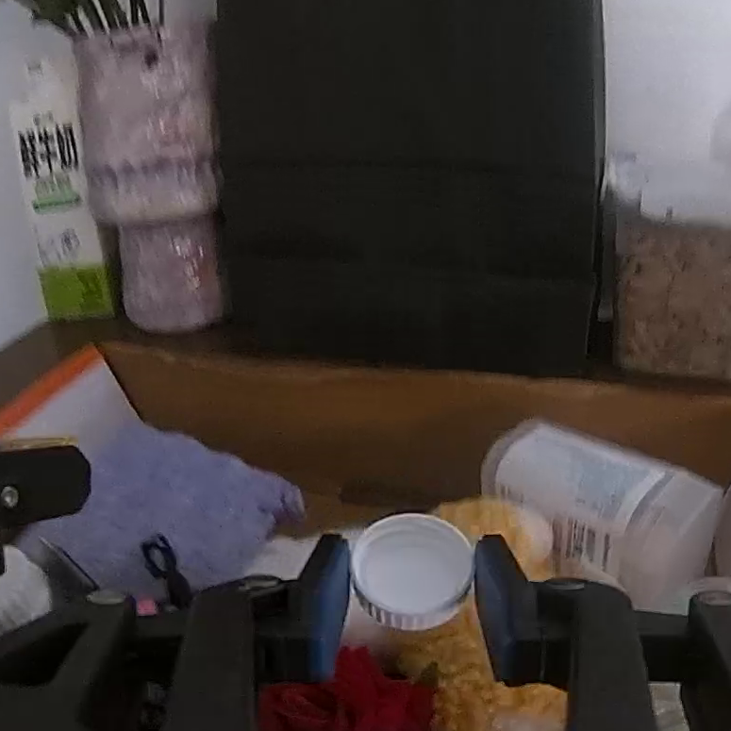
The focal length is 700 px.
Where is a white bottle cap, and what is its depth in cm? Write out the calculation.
Position in the image: (412, 562)
Edge pixels: (412, 514), (412, 630)
Span in pixels = 630 - 514 = 116 px
Physical span ≈ 2.2 cm
Distance from the camera = focal length × physical span / span in pixels = 700 × 2.2 / 116 = 13.3 cm
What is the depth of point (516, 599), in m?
0.100
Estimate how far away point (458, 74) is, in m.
0.385
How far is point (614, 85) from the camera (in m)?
0.459
